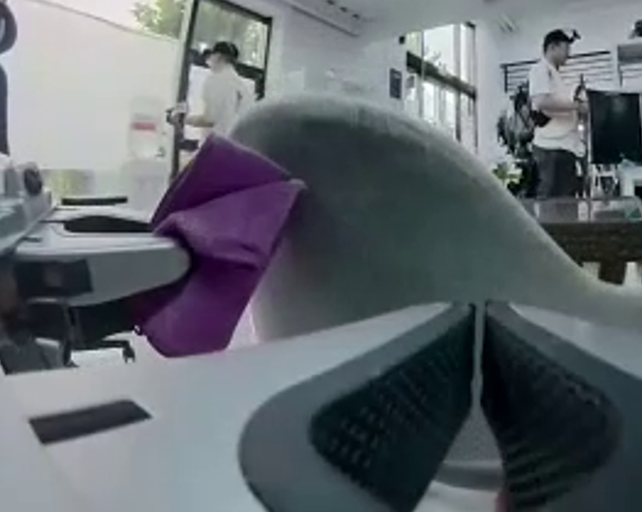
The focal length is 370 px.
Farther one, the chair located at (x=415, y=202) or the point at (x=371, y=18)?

The point at (x=371, y=18).

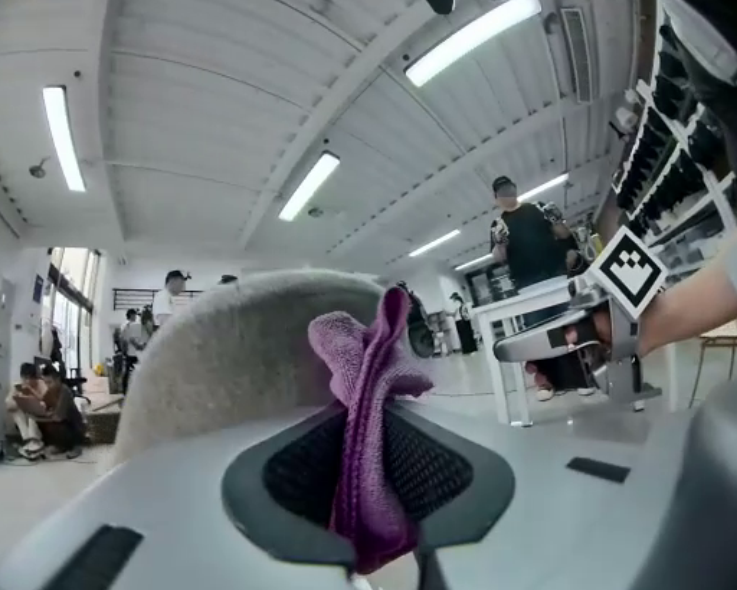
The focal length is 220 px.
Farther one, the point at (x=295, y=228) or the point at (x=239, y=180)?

The point at (x=295, y=228).

